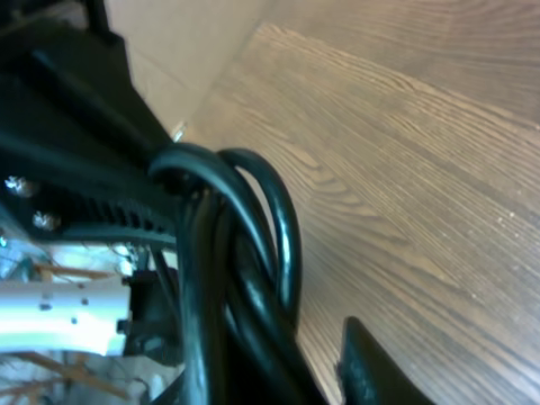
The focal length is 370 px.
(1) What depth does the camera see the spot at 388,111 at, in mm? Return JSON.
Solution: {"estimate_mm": 456}
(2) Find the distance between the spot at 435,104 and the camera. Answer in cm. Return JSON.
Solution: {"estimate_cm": 40.9}
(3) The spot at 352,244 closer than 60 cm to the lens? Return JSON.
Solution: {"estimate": true}
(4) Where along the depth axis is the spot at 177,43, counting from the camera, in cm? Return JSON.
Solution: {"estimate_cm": 79.7}
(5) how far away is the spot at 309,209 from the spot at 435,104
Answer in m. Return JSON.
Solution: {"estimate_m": 0.203}
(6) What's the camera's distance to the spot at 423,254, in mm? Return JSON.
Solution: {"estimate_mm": 351}
